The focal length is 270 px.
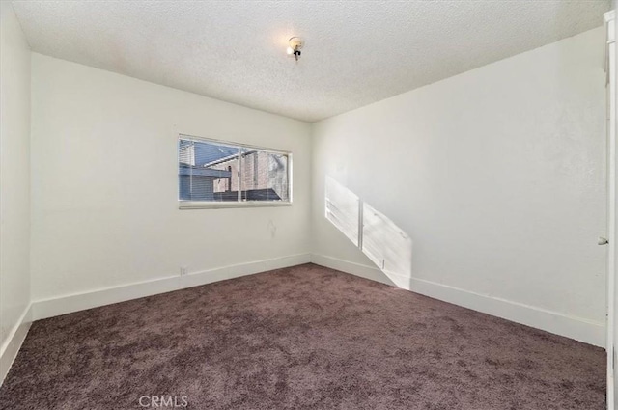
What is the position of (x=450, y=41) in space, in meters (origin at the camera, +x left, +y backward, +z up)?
(-1.20, -2.29, 1.39)

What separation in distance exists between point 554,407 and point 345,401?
1.14 meters

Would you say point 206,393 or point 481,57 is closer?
point 206,393

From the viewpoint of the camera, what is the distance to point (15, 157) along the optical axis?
204 cm

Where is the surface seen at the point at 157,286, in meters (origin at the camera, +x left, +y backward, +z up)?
(1.77, -3.17, -0.95)

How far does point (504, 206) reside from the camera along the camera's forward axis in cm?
258

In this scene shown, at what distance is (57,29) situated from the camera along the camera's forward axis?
216 cm

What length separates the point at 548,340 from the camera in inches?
85.6

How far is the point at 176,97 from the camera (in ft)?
10.8

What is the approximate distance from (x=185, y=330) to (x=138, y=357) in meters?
0.43

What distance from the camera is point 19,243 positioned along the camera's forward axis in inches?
84.3

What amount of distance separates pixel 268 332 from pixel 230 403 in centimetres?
81

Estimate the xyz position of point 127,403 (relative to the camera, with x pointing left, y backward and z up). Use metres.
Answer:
(0.99, -1.47, -1.09)

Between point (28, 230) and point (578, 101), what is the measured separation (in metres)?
4.83

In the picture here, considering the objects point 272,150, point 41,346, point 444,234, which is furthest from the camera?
point 272,150

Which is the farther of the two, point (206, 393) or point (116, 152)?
point (116, 152)

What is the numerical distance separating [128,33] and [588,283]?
421 cm

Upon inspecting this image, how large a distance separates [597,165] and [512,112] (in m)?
0.78

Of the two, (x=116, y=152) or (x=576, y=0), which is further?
(x=116, y=152)

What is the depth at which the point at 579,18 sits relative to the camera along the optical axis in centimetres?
198

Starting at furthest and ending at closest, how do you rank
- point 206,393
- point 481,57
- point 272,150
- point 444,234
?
1. point 272,150
2. point 444,234
3. point 481,57
4. point 206,393

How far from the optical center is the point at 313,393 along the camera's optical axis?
5.12ft

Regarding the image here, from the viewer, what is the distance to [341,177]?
13.8 ft
